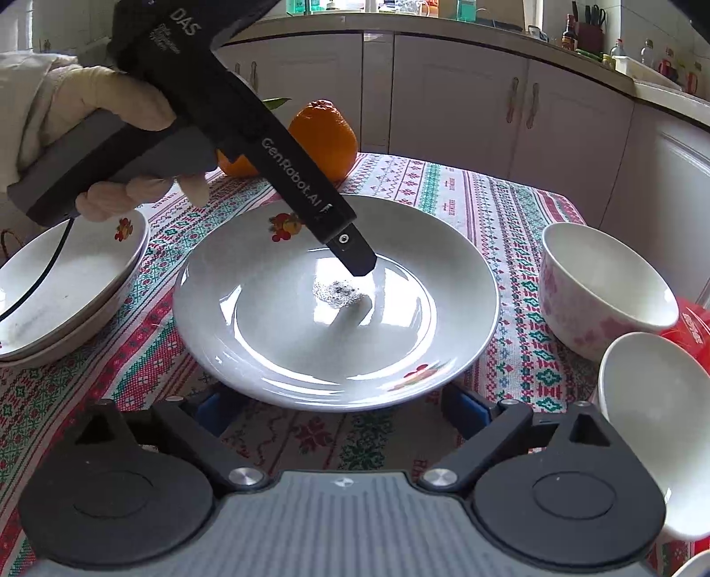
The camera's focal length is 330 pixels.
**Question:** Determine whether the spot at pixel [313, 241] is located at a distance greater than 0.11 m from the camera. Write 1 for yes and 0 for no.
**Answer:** 1

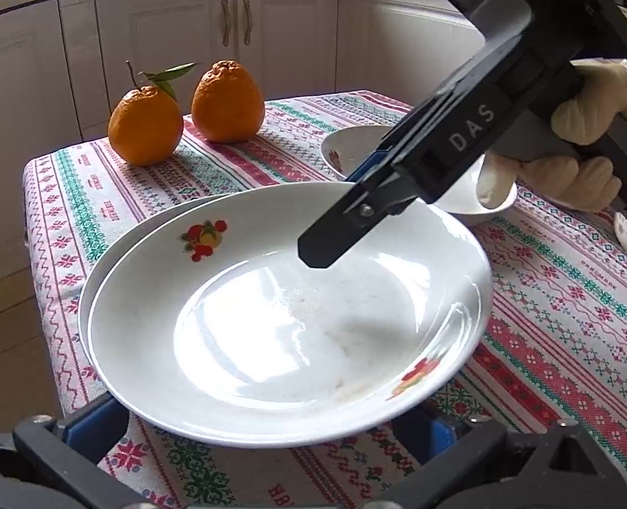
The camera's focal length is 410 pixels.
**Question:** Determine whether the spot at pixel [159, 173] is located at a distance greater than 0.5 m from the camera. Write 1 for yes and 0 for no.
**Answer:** 0

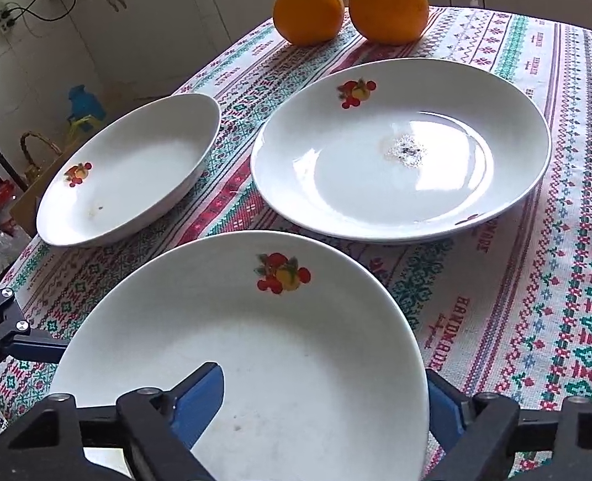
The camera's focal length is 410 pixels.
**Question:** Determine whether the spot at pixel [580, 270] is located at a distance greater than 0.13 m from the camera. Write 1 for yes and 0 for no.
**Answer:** 1

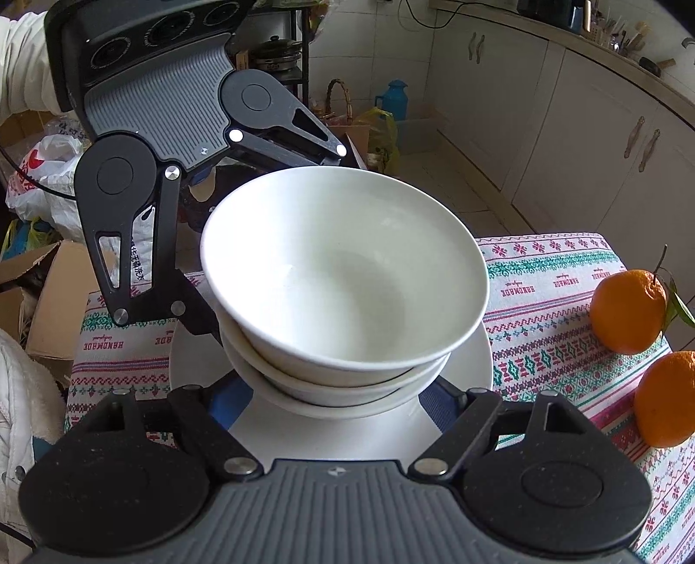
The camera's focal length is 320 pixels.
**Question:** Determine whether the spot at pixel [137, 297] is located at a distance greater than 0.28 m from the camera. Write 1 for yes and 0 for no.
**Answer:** 0

